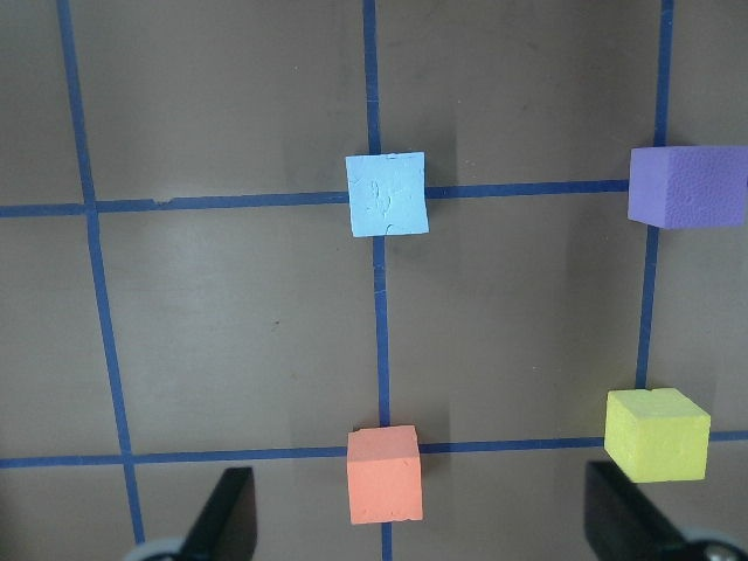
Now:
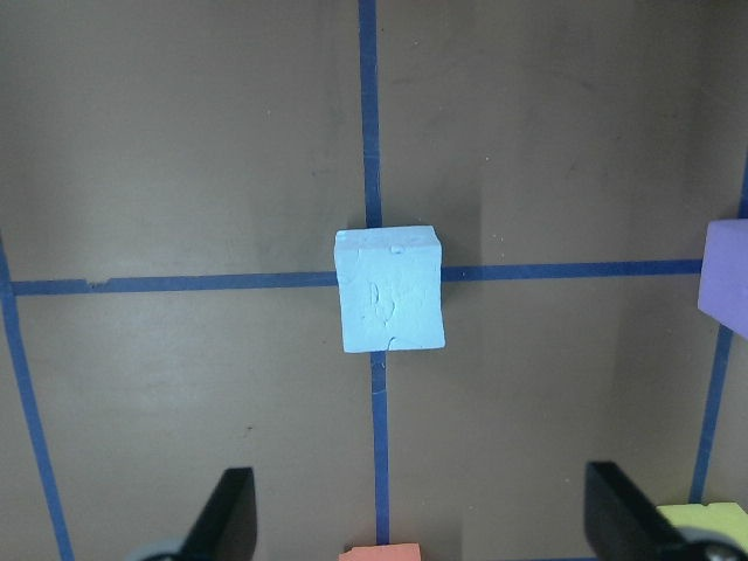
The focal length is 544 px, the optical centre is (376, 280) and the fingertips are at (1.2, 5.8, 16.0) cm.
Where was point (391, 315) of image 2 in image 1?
[388, 207]
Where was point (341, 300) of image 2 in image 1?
[351, 197]
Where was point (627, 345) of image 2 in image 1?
[575, 250]
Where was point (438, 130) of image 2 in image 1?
[422, 80]
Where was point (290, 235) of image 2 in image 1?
[311, 162]
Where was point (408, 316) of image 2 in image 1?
[401, 207]
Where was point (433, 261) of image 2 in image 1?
[418, 165]
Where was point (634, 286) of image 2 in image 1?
[577, 202]
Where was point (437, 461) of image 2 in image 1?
[428, 350]
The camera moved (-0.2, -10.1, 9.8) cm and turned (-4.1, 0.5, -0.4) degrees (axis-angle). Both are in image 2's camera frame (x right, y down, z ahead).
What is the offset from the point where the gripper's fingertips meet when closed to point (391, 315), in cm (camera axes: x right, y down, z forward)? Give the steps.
Same point in image 1: (388, 207)
Lens distortion: small
With the camera's turn undone = (388, 207) rotated by (4.1, -0.5, 0.4) degrees = (384, 167)
Disparity in y = 167 − 315 = -148 px
Pixels from centre = 167 − 280 = -113 px
Depth = (focal length × move down − pixels from centre × move ahead) / disparity = (544 × (-10.1) − (-113) × 9.8) / (-148) = (-5494.4 − (-1107.4)) / (-148) = -4387 / (-148) = 29.6 cm
Right of the camera = (x − centre x) × depth / focal length = (391 − 376) × 29.6 / 544 = 0.8 cm
Down from the camera = (y − centre y) × depth / focal length = (315 − 280) × 29.6 / 544 = 1.9 cm
Offset = (right, down, depth) − fingertips = (0.8, 1.9, 29.6) − (1.2, 5.8, 16.0) = (-0.4, -3.9, 13.6) cm
Would closing now pinch that exact spot? no
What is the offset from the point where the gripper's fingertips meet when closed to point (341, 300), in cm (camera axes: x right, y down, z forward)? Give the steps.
Same point in image 1: (351, 197)
Lens distortion: small
With the camera's turn undone = (351, 197) rotated by (4.1, -0.5, 0.4) degrees = (347, 156)
Disparity in y = 156 − 300 = -144 px
Pixels from centre = 156 − 280 = -124 px
Depth = (focal length × move down − pixels from centre × move ahead) / disparity = (544 × (-10.1) − (-124) × 9.8) / (-144) = (-5494.4 − (-1215.2)) / (-144) = -4279.2 / (-144) = 29.7 cm
Right of the camera = (x − centre x) × depth / focal length = (341 − 376) × 29.7 / 544 = -1.9 cm
Down from the camera = (y − centre y) × depth / focal length = (300 − 280) × 29.7 / 544 = 1.1 cm
Offset = (right, down, depth) − fingertips = (-1.9, 1.1, 29.7) − (1.2, 5.8, 16.0) = (-3.1, -4.7, 13.7) cm
Would closing now pinch that exact spot? no
